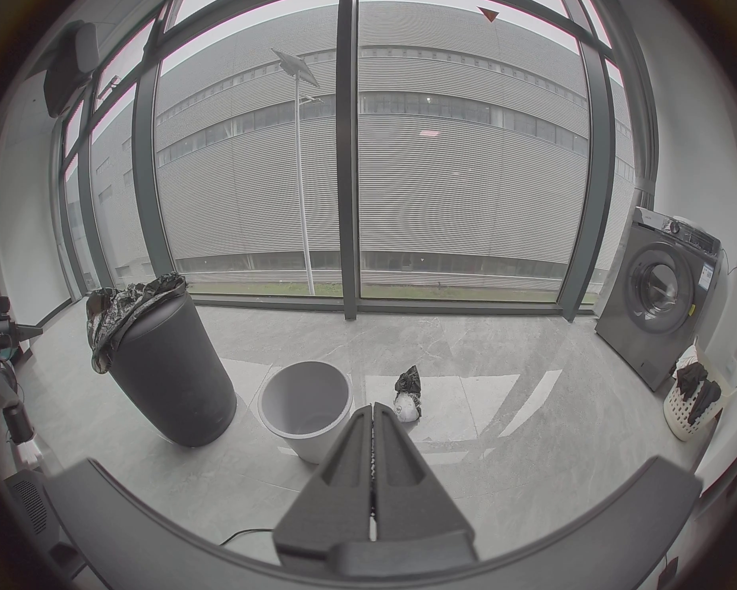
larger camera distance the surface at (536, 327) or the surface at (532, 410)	The surface at (536, 327).
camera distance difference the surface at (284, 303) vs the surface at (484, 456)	71 cm.
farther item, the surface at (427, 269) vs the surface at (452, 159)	The surface at (427, 269).
